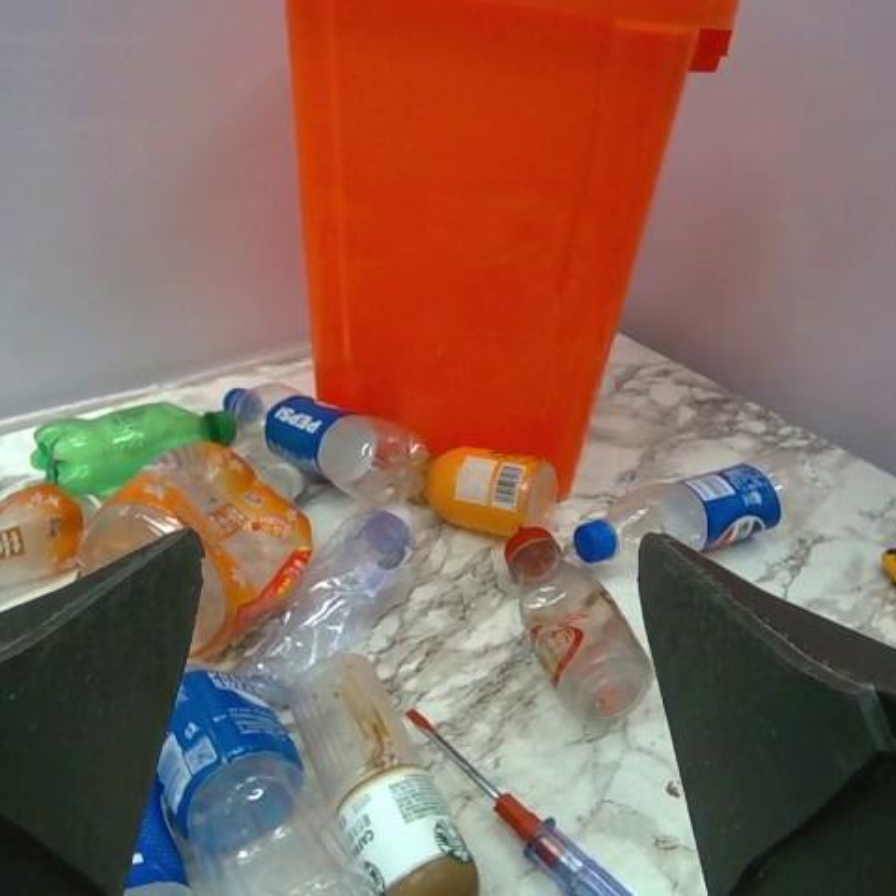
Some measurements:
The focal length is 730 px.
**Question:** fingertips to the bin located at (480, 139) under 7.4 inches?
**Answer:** nope

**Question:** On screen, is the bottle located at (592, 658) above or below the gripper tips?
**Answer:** below

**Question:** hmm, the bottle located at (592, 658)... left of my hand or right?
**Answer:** right

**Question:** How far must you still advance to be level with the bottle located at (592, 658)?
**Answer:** 10.1 centimetres

